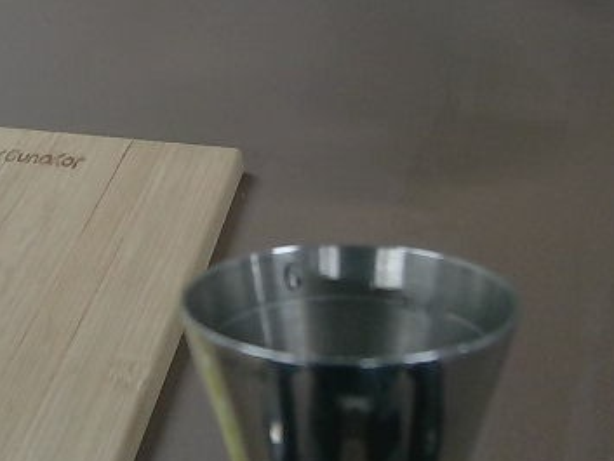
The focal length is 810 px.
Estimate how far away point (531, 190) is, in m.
0.419
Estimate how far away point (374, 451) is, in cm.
10.5
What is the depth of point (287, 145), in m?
0.465
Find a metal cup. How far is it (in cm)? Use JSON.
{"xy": [348, 362], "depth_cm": 10.1}
